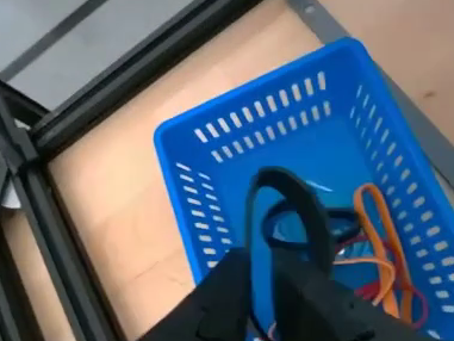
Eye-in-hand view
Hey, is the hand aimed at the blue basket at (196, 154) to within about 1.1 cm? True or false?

false

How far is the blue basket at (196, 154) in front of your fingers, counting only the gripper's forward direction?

0.116 m

